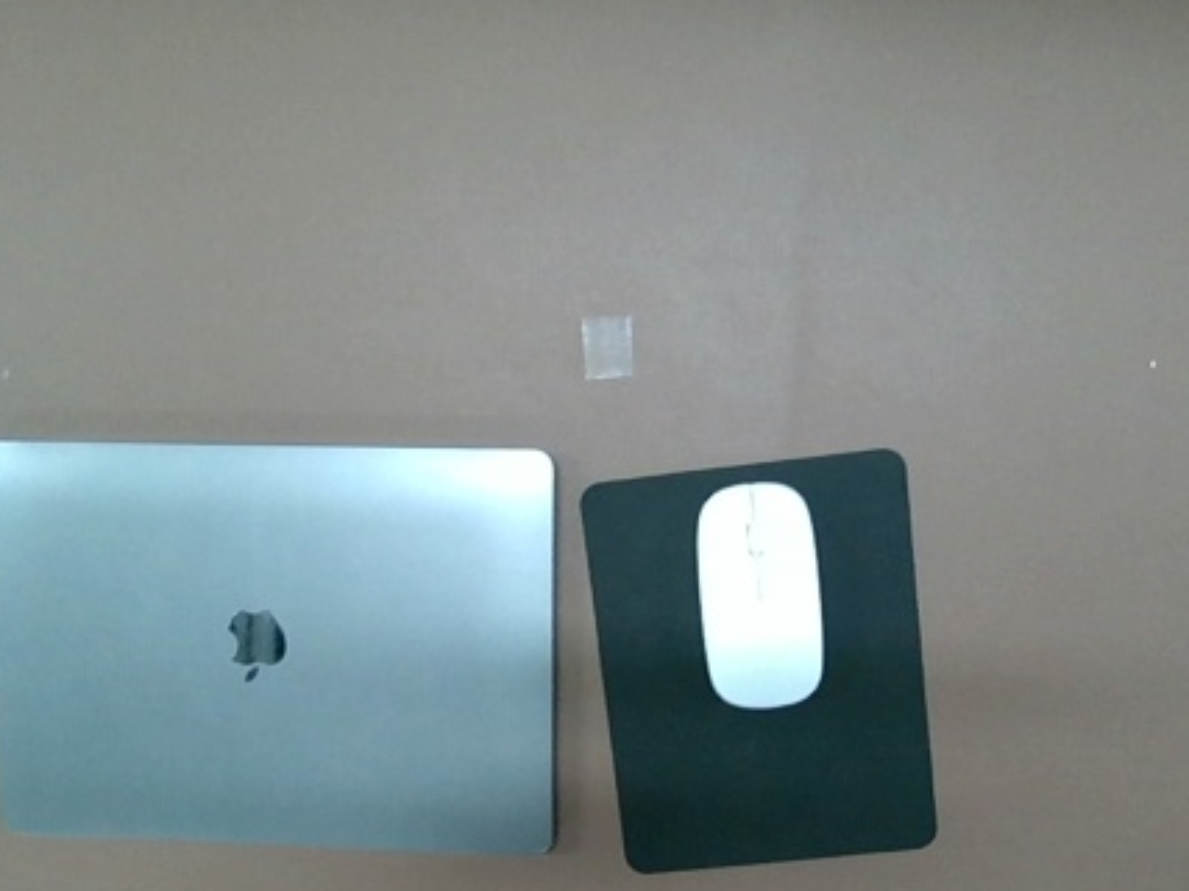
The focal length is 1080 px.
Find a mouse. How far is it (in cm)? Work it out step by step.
Location: (753, 535)
Opposite edges: (750, 482), (768, 707)
Apparent size = √((768 - 750)² + (707 - 482)²) = 226 px
Real size ≈ 11.5 cm
Distance from the camera = focal length × real size / apparent size = 1080 × 11.5 / 226 = 55.0 cm
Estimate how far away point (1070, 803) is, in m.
0.552
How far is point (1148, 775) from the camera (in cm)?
54.7
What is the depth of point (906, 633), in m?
0.544
